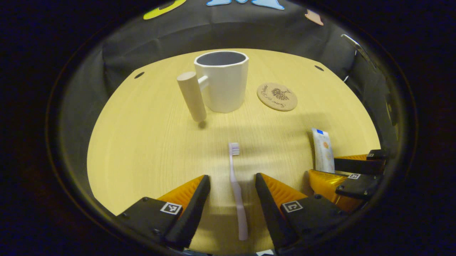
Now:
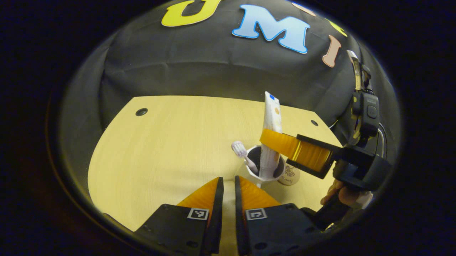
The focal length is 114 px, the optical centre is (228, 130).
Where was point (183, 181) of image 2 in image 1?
[154, 108]
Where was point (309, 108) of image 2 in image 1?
[312, 58]
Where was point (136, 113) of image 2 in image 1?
[135, 77]
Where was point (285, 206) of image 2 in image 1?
on the gripper
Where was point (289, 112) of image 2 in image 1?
[287, 58]
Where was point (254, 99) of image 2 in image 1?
[246, 48]
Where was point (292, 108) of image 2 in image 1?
[291, 57]
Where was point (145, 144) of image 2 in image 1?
[138, 93]
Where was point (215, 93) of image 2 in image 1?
[205, 49]
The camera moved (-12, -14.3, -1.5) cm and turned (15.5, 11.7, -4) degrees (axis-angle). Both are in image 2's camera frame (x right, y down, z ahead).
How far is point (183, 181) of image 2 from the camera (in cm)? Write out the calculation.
In image 1: (154, 108)
Lens distortion: too large to triangulate
Depth ≈ 21.6 cm
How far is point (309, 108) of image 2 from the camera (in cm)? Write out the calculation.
In image 1: (312, 58)
Lens distortion: too large to triangulate
Depth ≈ 63.0 cm
